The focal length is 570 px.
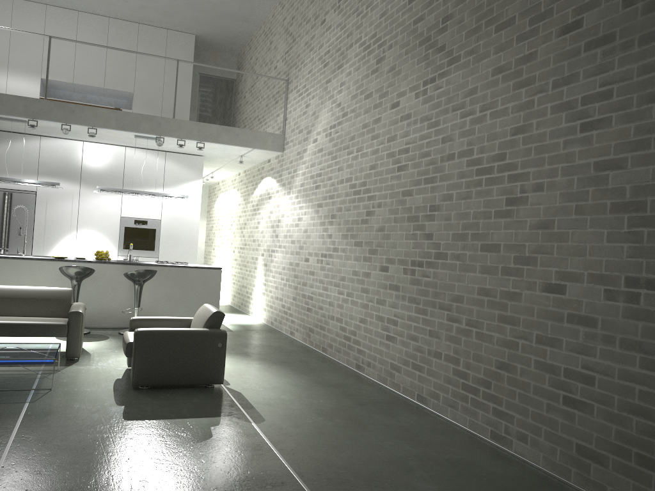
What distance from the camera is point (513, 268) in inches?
164

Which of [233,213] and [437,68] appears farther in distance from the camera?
[233,213]

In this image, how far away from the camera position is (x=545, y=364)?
12.5 feet

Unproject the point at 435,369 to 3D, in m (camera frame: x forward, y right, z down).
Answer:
(5.01, 0.95, 1.10)

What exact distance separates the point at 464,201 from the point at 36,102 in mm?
6691

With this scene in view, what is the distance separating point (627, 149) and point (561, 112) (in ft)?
2.09

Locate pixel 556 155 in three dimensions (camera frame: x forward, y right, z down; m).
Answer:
(3.83, 1.55, -0.61)

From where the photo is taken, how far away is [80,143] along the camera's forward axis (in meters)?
9.91

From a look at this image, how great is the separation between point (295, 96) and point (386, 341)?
5.03 m

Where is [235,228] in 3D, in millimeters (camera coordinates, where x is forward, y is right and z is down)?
(12856, -2095, -384)

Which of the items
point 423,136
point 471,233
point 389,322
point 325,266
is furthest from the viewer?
point 325,266

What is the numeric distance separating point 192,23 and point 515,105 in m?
9.63

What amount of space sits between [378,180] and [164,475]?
156 inches

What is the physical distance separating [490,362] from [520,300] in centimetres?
58

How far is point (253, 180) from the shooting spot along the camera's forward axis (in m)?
11.6

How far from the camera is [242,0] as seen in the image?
35.3 ft

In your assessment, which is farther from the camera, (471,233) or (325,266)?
(325,266)

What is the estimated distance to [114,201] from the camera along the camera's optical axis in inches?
399

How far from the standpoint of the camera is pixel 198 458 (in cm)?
355

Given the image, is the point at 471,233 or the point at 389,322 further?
the point at 389,322

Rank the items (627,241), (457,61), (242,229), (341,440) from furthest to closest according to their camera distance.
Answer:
(242,229) → (457,61) → (341,440) → (627,241)

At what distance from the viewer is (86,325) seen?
8237 mm

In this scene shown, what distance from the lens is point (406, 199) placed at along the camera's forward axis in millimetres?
5689
